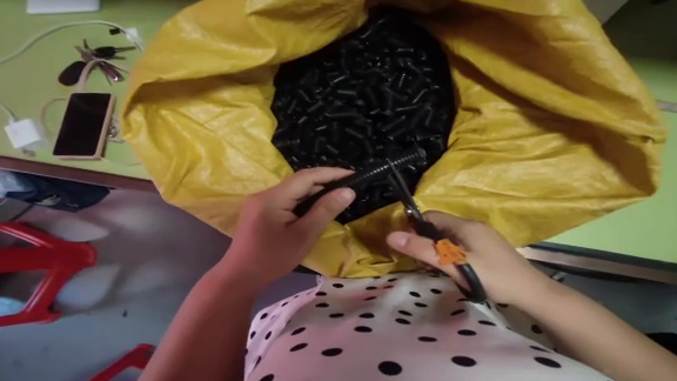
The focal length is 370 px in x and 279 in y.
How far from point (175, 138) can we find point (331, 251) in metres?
0.229

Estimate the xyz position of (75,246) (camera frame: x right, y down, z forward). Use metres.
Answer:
(-1.042, 0.297, 1.487)

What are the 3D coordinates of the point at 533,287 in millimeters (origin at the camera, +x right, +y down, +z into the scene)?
(146, 96, 267)

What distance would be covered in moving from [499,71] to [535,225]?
0.228 metres

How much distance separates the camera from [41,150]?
68.3 cm

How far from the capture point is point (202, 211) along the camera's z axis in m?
0.397

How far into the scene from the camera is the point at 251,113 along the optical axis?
42.9 centimetres

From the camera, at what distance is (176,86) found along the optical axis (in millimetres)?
401

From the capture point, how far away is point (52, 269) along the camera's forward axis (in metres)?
1.452

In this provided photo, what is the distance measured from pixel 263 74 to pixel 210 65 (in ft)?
0.377

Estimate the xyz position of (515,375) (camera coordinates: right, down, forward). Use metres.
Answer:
(0.092, 0.126, 0.180)

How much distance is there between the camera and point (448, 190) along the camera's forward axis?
42.5 cm

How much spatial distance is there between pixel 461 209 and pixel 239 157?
0.253 metres

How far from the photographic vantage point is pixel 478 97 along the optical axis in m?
0.440

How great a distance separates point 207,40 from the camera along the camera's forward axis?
1.189 ft

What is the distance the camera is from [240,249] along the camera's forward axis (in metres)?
0.276

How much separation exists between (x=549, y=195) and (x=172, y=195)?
410mm
